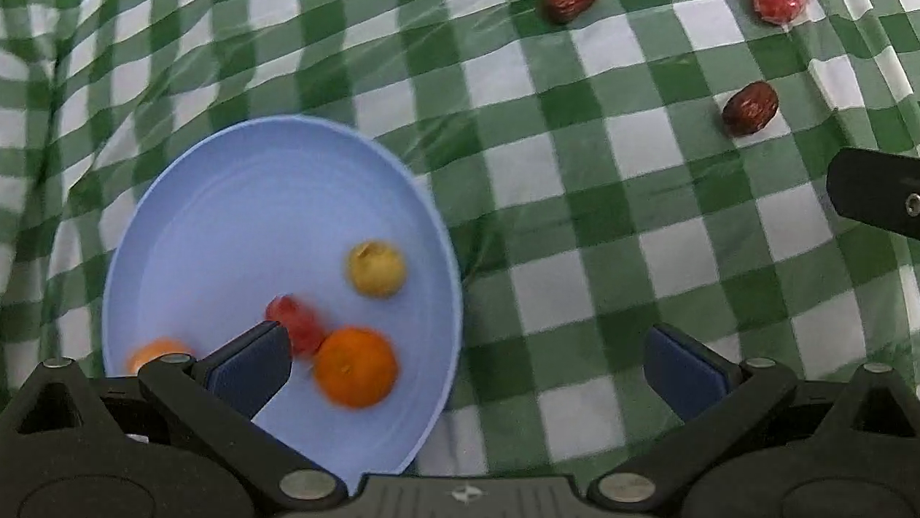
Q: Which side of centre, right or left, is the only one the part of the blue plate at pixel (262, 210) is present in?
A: left
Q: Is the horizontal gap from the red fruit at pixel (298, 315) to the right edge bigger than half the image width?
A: yes
